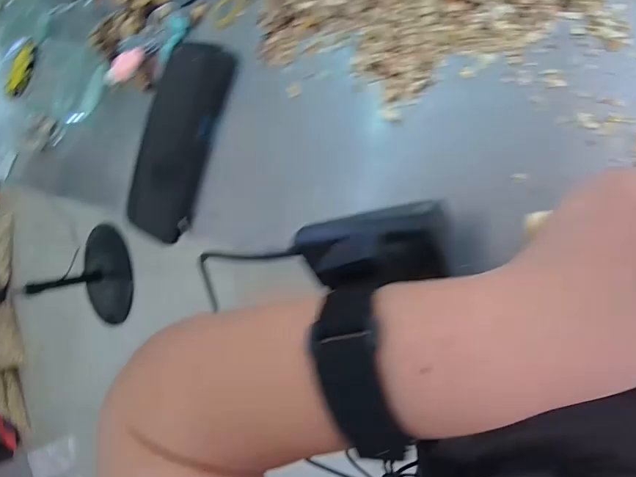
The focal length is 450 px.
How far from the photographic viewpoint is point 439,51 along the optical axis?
0.261m

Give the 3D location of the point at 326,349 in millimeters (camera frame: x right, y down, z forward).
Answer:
(2, 38, 156)

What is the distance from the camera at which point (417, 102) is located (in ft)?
0.886

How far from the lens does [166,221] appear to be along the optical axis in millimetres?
378

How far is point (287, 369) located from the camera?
0.160m

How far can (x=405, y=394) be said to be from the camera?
14.5 centimetres

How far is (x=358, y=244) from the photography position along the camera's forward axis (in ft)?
0.615

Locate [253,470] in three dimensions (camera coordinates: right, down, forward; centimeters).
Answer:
(-3.4, 9.2, 16.9)

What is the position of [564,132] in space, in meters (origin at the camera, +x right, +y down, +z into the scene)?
(0.138, -0.064, 0.228)

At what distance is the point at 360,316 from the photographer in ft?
0.518

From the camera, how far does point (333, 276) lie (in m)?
0.191

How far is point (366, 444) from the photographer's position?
0.502ft
